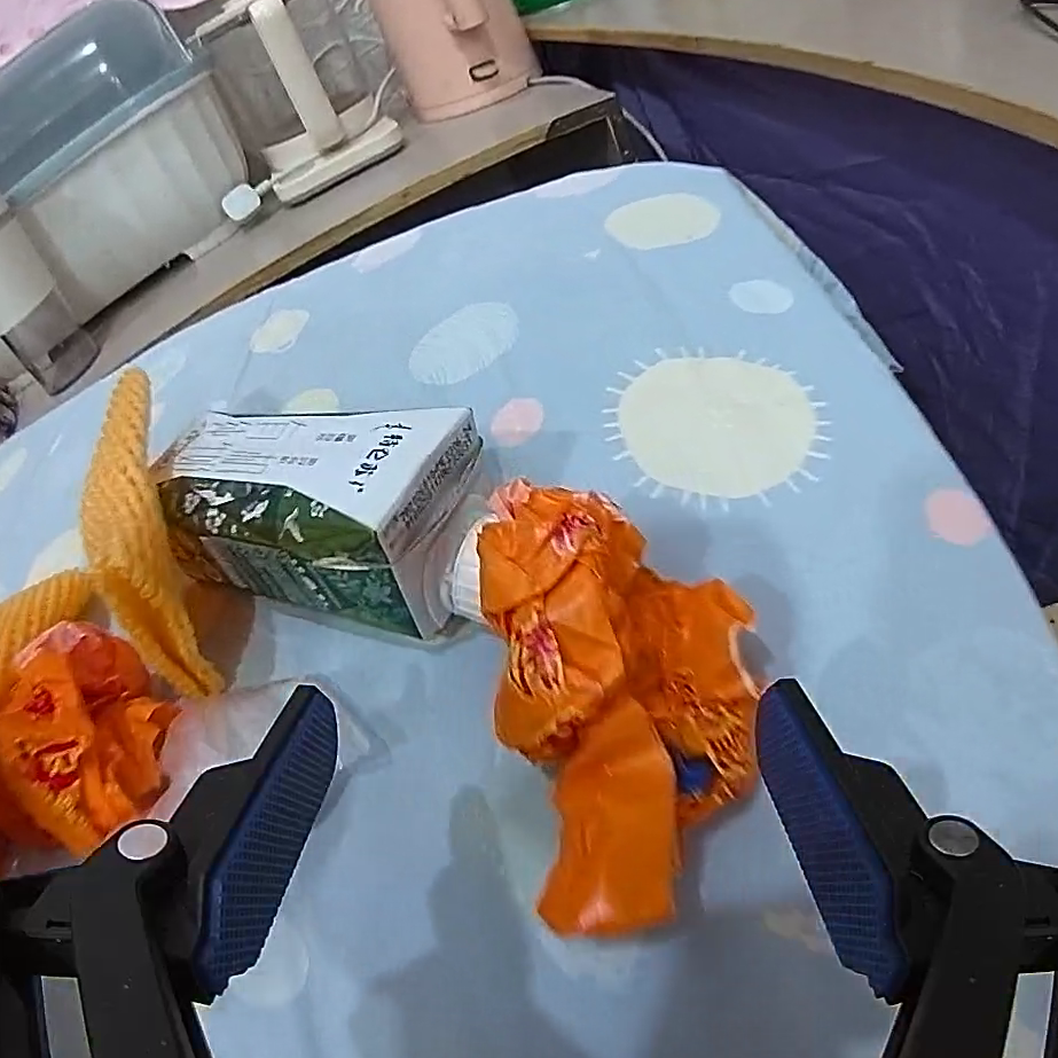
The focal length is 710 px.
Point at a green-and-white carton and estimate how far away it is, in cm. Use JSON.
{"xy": [323, 525], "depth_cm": 16.3}
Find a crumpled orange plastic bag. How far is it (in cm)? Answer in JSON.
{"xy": [608, 675], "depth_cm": 13.2}
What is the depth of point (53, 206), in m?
0.500
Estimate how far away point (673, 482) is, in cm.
20.1
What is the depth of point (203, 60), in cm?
53.6
